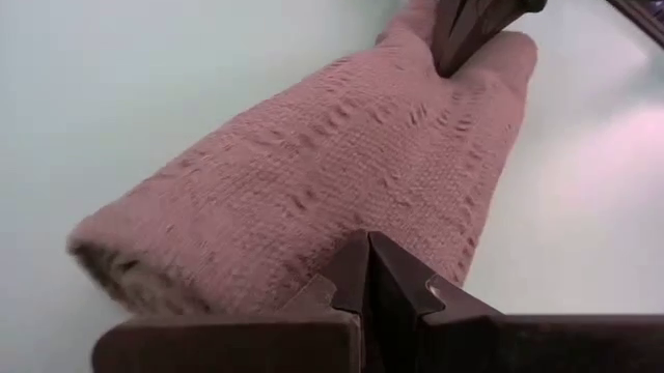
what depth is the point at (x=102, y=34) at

It's roughly 0.152 m from the lens.

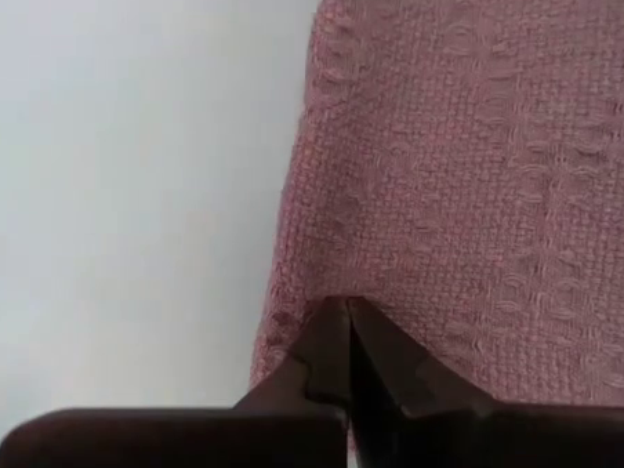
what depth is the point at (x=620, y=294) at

It's roughly 0.104 m from the lens.

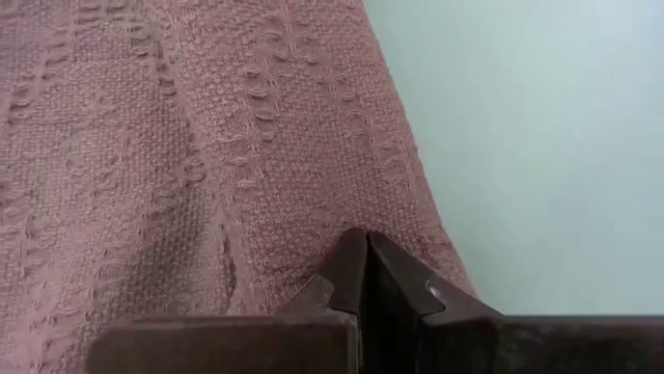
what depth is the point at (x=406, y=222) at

It's roughly 0.102 m from the lens.

